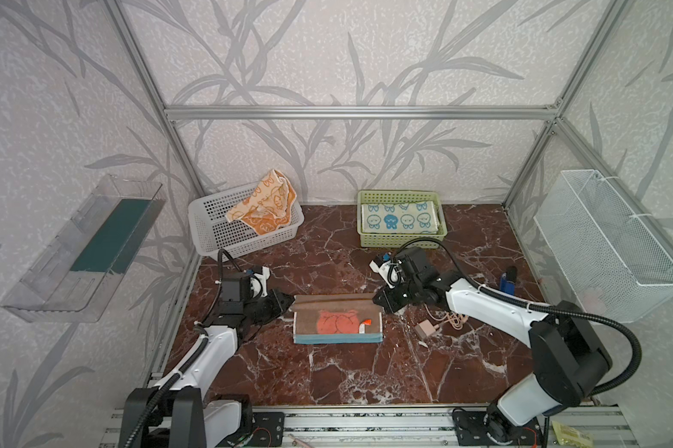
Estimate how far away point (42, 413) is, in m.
0.606
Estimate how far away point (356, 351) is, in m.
0.885
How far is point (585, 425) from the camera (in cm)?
77.2
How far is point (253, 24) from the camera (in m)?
0.809
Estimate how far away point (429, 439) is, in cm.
74.7
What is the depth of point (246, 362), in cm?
86.6
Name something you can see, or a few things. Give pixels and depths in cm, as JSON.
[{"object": "yellow paper tag", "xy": [566, 436], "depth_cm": 73.5}, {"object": "white wire mesh basket", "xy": [603, 269], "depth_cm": 80.7}]
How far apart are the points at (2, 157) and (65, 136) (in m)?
0.140
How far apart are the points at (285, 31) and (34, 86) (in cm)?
54.4
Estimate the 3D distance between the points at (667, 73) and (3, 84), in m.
1.273
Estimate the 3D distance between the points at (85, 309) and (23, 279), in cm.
13.3
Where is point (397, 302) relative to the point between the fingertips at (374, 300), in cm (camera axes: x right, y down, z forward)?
5.0, -1.4, -9.5
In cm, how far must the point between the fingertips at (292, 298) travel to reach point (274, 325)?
12.1
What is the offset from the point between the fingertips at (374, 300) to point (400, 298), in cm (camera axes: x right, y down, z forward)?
5.5, -2.8, -10.9
